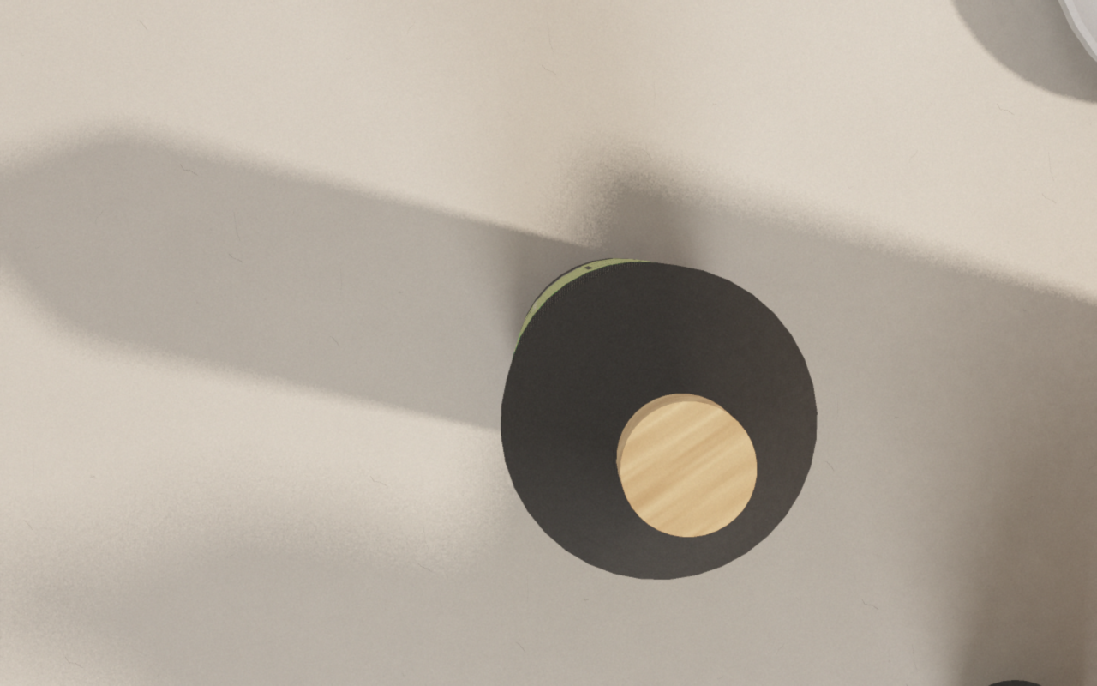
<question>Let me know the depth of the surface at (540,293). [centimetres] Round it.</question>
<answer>61 cm</answer>
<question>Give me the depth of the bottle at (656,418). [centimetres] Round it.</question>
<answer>30 cm</answer>
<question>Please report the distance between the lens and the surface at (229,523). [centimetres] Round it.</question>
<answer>61 cm</answer>
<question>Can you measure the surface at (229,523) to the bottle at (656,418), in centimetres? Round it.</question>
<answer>36 cm</answer>
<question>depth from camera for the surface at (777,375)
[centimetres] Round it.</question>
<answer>36 cm</answer>
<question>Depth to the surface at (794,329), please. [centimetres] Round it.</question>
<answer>61 cm</answer>
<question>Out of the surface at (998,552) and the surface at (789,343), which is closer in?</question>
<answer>The surface at (789,343)</answer>
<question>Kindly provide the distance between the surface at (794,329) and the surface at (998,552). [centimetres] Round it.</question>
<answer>14 cm</answer>
